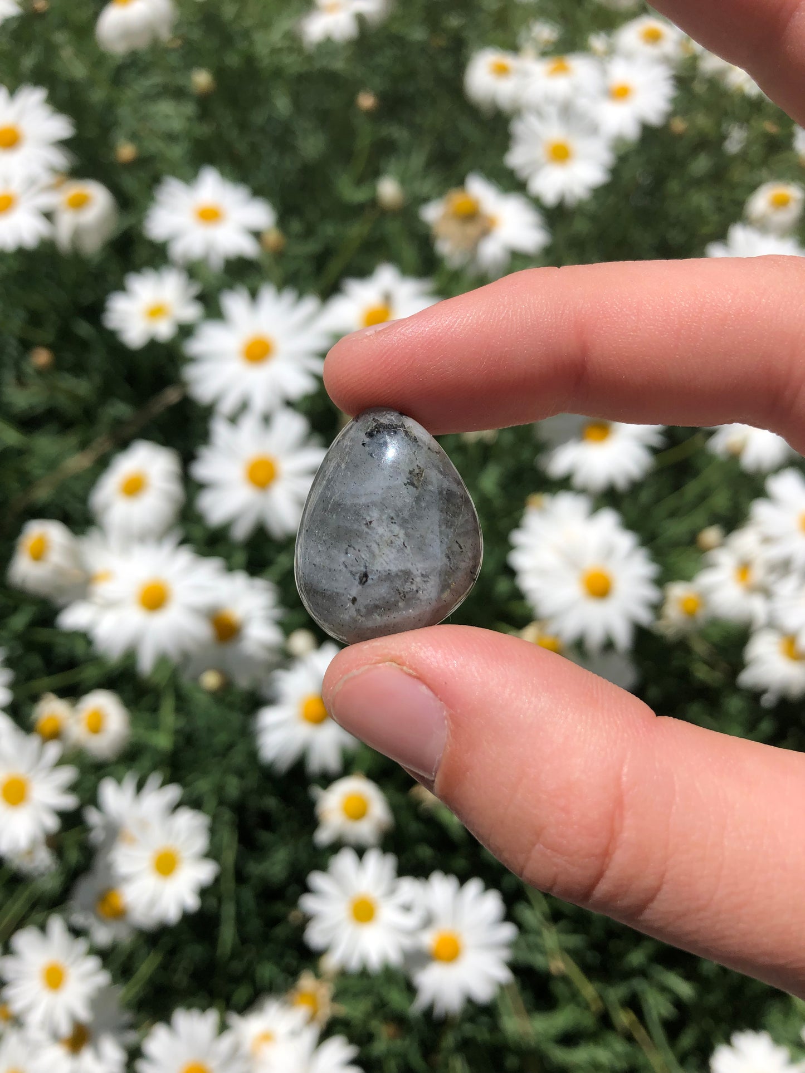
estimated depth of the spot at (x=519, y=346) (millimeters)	145
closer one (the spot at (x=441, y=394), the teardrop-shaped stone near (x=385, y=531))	teardrop-shaped stone near (x=385, y=531)
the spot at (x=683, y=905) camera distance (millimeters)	112
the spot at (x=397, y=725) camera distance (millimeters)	119
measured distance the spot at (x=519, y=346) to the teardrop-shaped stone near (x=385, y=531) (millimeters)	42
